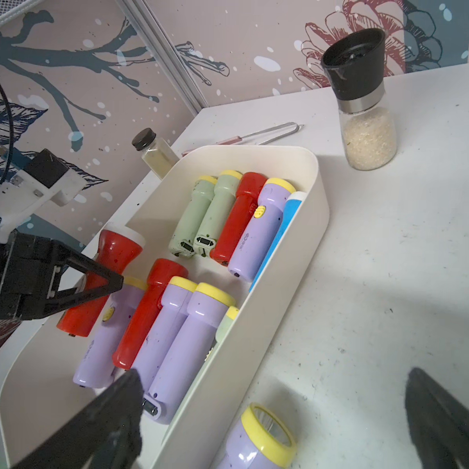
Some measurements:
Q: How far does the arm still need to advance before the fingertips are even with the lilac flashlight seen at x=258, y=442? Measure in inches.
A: The lilac flashlight seen at x=258, y=442: 1.5 inches.
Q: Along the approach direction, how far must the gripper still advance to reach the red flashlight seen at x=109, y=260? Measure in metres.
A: The red flashlight seen at x=109, y=260 is 0.185 metres ahead.
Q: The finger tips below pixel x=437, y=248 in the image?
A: Yes.
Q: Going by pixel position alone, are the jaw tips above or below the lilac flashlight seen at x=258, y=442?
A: The jaw tips appear above the lilac flashlight seen at x=258, y=442 in the image.
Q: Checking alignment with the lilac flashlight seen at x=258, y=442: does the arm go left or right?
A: Hmm, left.
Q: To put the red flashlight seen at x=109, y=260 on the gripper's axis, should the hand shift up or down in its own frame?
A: Move down.
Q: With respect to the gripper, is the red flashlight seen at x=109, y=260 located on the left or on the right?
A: Confirmed: left.
